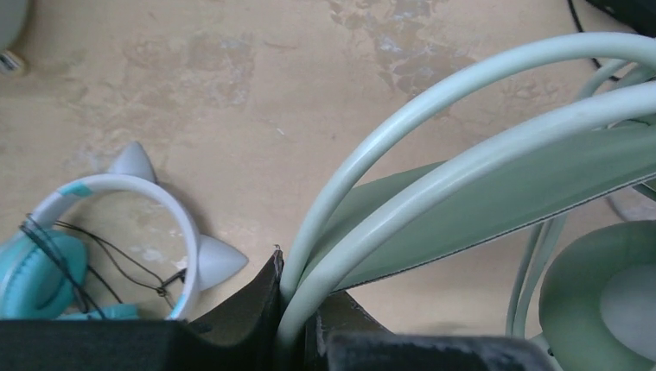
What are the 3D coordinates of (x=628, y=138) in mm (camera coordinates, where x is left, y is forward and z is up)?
(-76, 94, 12)

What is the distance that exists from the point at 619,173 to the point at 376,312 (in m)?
0.283

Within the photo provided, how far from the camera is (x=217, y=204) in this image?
367mm

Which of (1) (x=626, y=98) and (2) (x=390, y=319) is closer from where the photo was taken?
(1) (x=626, y=98)

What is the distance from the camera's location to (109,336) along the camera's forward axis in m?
0.033

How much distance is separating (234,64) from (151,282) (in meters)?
0.237

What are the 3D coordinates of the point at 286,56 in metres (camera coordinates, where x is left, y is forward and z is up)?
(0.043, 0.384, 0.132)

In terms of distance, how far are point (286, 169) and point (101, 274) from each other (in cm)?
21.5

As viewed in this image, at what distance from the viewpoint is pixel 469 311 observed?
13.35 inches

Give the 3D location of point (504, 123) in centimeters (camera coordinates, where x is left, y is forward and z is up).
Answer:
(-16.9, 36.0, 5.9)

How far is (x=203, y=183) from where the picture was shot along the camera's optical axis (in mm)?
371

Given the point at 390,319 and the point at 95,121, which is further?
the point at 95,121

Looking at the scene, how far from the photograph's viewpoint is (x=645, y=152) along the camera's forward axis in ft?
0.300

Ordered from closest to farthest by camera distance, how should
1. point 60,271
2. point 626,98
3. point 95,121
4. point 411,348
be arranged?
point 411,348 → point 626,98 → point 60,271 → point 95,121

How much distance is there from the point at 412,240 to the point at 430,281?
0.274 meters

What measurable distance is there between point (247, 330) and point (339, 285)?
2.7 centimetres

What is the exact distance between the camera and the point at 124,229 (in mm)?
370

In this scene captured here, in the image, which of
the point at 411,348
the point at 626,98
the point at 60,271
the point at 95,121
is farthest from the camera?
the point at 95,121

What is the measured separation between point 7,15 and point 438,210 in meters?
0.472

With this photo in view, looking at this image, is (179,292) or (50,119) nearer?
(179,292)

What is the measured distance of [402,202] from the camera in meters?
0.080

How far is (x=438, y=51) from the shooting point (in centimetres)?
37.4

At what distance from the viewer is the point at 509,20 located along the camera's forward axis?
0.374 meters
